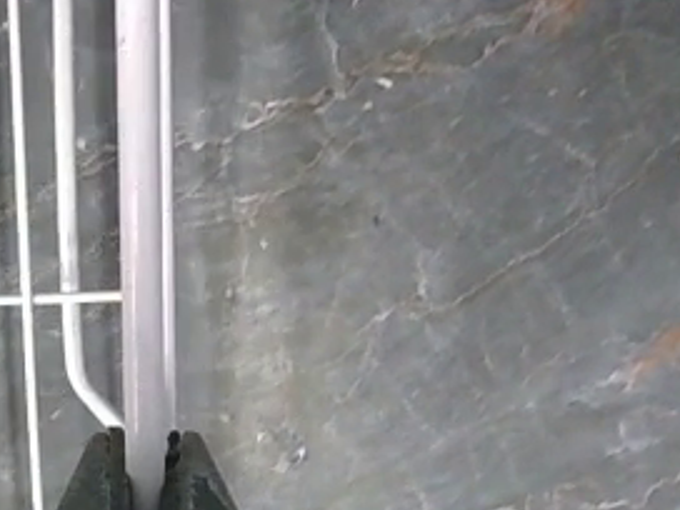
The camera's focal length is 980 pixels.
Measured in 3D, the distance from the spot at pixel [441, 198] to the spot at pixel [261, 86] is 6 centimeters.
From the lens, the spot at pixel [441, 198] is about 27 centimeters away.
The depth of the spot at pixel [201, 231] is 26 centimeters.
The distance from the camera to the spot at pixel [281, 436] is 27 centimeters.
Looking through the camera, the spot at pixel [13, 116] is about 24 centimeters away.
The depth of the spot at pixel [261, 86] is 25 centimeters.
